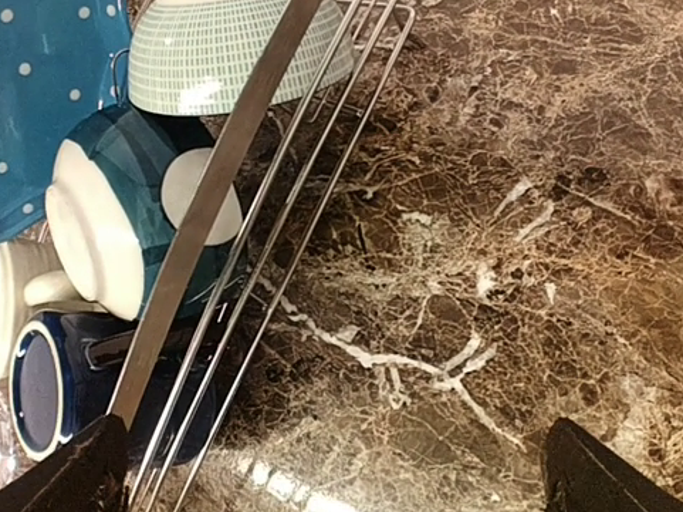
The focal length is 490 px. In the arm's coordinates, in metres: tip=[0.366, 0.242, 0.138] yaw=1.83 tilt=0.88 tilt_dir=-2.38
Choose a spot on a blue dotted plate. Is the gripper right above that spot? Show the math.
Blue dotted plate: pixel (12, 26)
Going straight down, the gripper lands at: (485, 395)
Offset right in the picture ≈ -0.184 m
Offset up in the picture ≈ 0.178 m
Picture right, in the arm's axes = (cos(yaw), sin(yaw)) = (cos(1.83), sin(1.83)) = (-0.256, 0.967)
Picture up, in the arm's axes = (-sin(yaw), cos(yaw)) = (-0.967, -0.256)
Move = offset right * picture right + offset up * picture up = -0.184 * (-0.256, 0.967) + 0.178 * (-0.967, -0.256) = (-0.125, -0.223) m
Target = tip + move = (0.366, 0.242) + (-0.125, -0.223) = (0.241, 0.019) m
Length of the move = sqrt((-0.125)^2 + (-0.223)^2) = 0.256 m
Lined up (within 0.02 m)? 0.256 >= 0.02, so no
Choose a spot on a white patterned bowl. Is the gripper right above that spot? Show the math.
White patterned bowl: pixel (200, 40)
Going straight down, the gripper lands at: (485, 395)
Offset right in the picture ≈ -0.066 m
Offset up in the picture ≈ 0.134 m
Picture right, in the arm's axes = (cos(yaw), sin(yaw)) = (cos(1.83), sin(1.83)) = (-0.256, 0.967)
Picture up, in the arm's axes = (-sin(yaw), cos(yaw)) = (-0.967, -0.256)
Move = offset right * picture right + offset up * picture up = -0.066 * (-0.256, 0.967) + 0.134 * (-0.967, -0.256) = (-0.113, -0.098) m
Target = tip + move = (0.366, 0.242) + (-0.113, -0.098) = (0.253, 0.144) m
Length of the move = sqrt((-0.113)^2 + (-0.098)^2) = 0.150 m
Lined up (within 0.02 m)? 0.150 >= 0.02, so no
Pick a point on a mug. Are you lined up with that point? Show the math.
Mug: pixel (131, 165)
Going straight down, the gripper lands at: (485, 395)
Offset right in the picture ≈ -0.101 m
Offset up in the picture ≈ 0.091 m
Picture right, in the arm's axes = (cos(yaw), sin(yaw)) = (cos(1.83), sin(1.83)) = (-0.256, 0.967)
Picture up, in the arm's axes = (-sin(yaw), cos(yaw)) = (-0.967, -0.256)
Move = offset right * picture right + offset up * picture up = -0.101 * (-0.256, 0.967) + 0.091 * (-0.967, -0.256) = (-0.062, -0.121) m
Target = tip + move = (0.366, 0.242) + (-0.062, -0.121) = (0.304, 0.121) m
Length of the move = sqrt((-0.062)^2 + (-0.121)^2) = 0.136 m
Lined up (within 0.02 m)? 0.136 >= 0.02, so no
